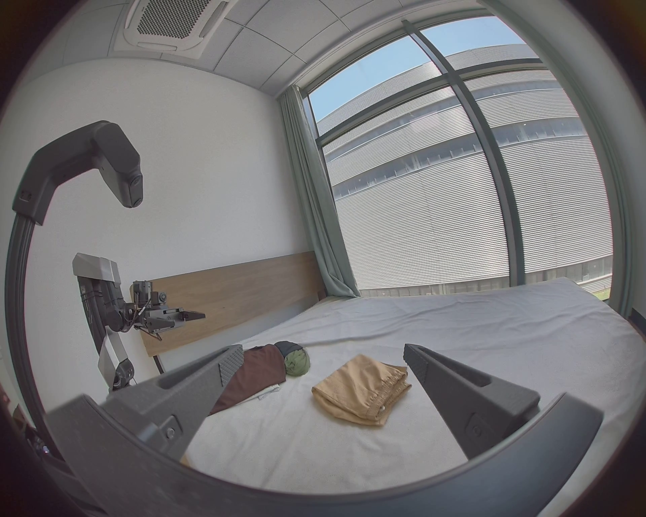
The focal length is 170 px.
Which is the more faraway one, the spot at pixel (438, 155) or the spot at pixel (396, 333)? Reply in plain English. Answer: Measured from the camera, the farther of the spot at pixel (438, 155) and the spot at pixel (396, 333) is the spot at pixel (438, 155).
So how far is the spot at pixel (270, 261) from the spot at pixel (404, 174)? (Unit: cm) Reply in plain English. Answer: Straight-line distance, the spot at pixel (270, 261) to the spot at pixel (404, 174): 126.3 centimeters.
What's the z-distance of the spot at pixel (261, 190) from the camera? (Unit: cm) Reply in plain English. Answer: The z-distance from the camera to the spot at pixel (261, 190) is 140.0 centimeters.
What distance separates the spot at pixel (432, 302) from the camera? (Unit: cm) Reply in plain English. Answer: The spot at pixel (432, 302) has a depth from the camera of 98.0 centimeters.
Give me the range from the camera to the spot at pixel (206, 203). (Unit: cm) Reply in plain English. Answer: The distance from the camera to the spot at pixel (206, 203) is 102.6 centimeters.
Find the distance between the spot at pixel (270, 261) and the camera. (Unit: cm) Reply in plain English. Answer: The image puts the spot at pixel (270, 261) at a depth of 132.1 centimeters.
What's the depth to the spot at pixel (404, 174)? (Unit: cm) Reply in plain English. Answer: The range from the camera to the spot at pixel (404, 174) is 122.6 centimeters.
